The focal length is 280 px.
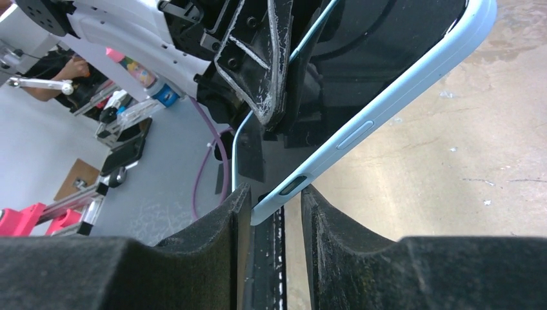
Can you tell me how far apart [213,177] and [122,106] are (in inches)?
33.19

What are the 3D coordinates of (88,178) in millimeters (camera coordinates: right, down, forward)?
(-1777, 176, 2583)

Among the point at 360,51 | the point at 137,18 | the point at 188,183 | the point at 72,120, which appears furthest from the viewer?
the point at 72,120

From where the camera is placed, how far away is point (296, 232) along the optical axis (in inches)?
14.55

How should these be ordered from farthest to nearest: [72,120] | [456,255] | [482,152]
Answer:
1. [72,120]
2. [482,152]
3. [456,255]

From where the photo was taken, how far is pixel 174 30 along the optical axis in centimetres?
31.0

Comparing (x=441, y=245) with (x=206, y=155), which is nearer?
(x=441, y=245)

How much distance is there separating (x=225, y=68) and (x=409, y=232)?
247 millimetres

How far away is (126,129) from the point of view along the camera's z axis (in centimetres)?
84.2

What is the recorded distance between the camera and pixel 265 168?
153 mm

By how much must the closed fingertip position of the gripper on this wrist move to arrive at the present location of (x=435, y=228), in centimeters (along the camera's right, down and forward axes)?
(16.3, 5.5, 13.6)

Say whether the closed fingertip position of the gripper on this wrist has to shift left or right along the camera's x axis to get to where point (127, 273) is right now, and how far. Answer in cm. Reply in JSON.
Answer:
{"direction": "left", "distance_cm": 1.6}

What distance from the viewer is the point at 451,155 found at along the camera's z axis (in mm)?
317

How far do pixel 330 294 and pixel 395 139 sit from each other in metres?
0.336

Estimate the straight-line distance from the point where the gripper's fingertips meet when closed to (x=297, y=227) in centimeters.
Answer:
23.7

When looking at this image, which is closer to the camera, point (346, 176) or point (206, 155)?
point (346, 176)

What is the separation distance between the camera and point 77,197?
73.4cm

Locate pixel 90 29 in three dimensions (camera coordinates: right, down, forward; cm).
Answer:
(-26.5, -18.3, 39.0)

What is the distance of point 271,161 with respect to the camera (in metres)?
0.150

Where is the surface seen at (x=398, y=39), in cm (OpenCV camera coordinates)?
(4.3, -4.3, 10.0)

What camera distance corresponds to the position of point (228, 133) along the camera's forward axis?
0.542m

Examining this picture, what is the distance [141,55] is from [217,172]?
22.2cm

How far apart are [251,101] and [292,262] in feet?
0.812

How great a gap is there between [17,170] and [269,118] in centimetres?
285.6

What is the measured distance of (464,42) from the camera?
3.44 inches

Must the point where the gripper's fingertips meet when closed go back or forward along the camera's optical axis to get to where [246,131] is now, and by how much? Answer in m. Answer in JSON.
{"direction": "forward", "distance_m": 0.034}

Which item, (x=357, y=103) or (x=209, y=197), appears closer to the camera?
(x=357, y=103)
